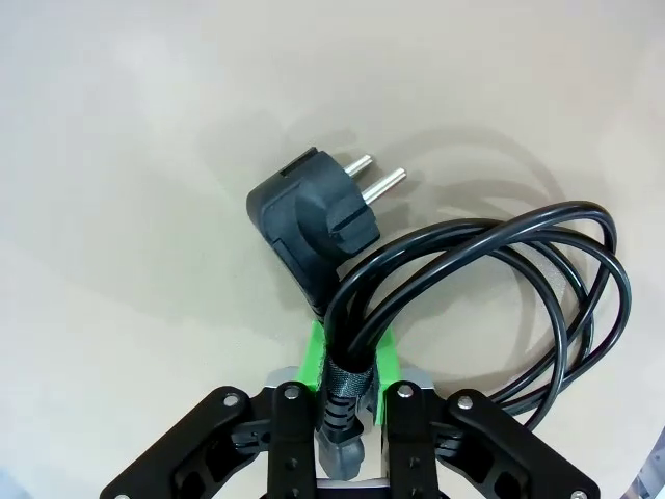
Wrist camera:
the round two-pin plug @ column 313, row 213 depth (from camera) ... 11.4 centimetres.
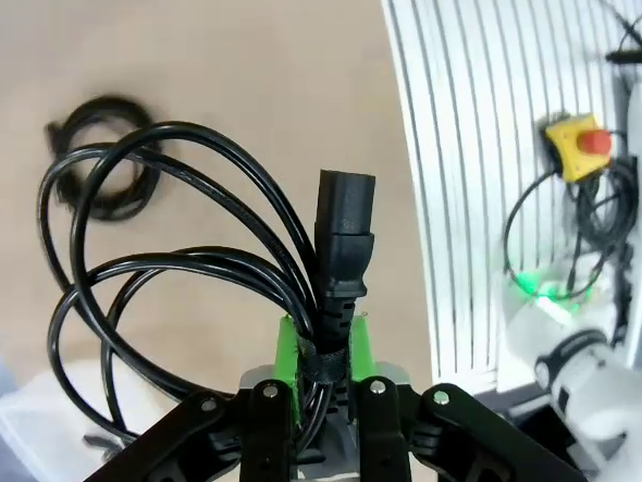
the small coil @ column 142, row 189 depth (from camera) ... 34.1 centimetres.
